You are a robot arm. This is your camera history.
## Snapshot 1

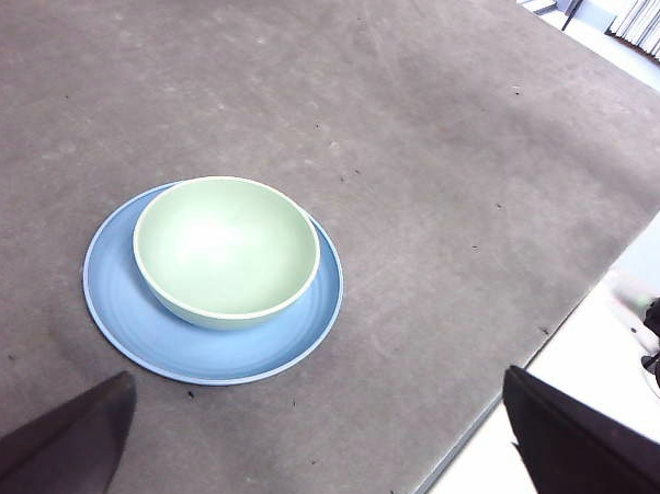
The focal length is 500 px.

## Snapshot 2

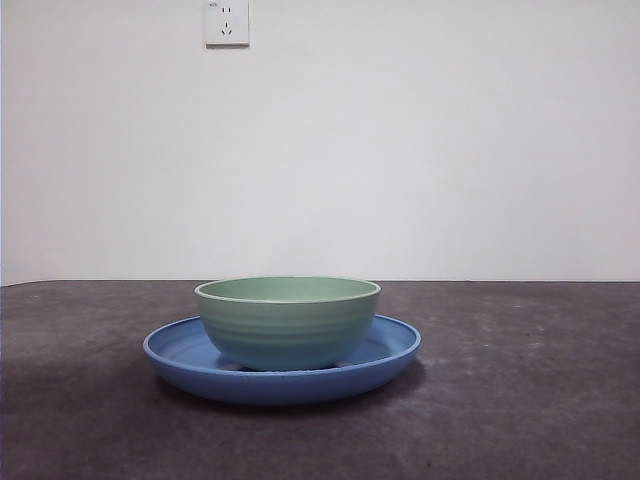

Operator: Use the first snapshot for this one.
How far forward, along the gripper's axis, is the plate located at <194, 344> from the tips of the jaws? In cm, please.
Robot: 22.6
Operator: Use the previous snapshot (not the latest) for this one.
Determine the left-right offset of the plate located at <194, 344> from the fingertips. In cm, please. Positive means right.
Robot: -9.7
